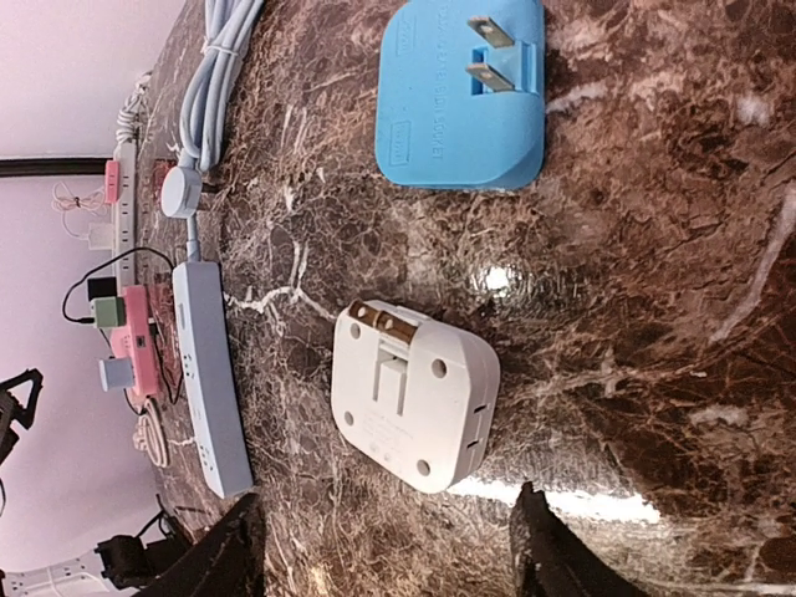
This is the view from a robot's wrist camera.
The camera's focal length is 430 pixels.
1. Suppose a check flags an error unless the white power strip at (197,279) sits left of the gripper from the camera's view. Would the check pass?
yes
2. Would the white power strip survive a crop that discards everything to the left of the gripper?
no
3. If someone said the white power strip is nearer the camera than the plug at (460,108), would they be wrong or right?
wrong
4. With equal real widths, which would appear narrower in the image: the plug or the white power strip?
the white power strip
